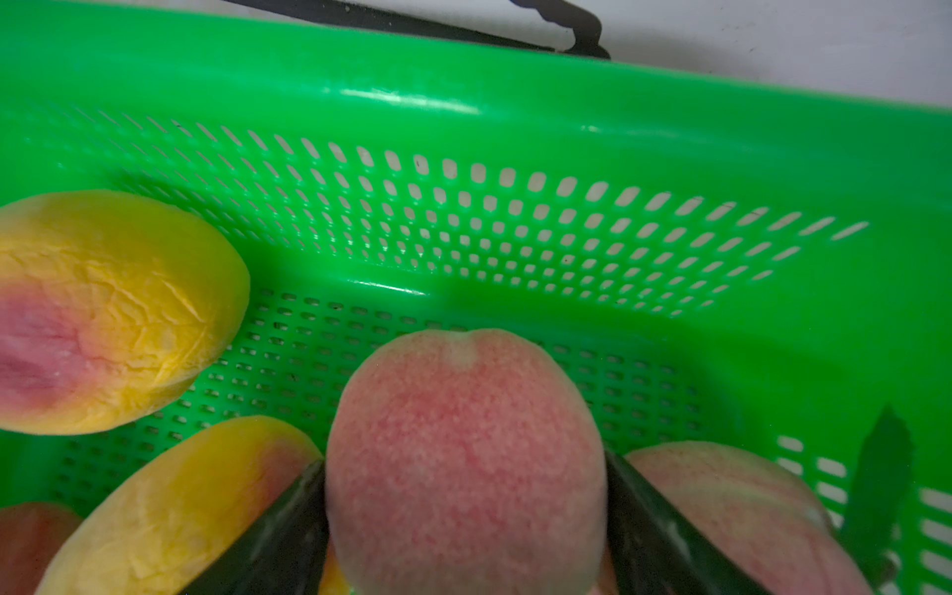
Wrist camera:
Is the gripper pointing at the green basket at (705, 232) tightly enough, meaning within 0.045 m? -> no
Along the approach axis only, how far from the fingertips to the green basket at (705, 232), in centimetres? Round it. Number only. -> 3
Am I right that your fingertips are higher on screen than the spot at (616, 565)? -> yes
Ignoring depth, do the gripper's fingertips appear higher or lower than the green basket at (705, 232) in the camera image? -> lower
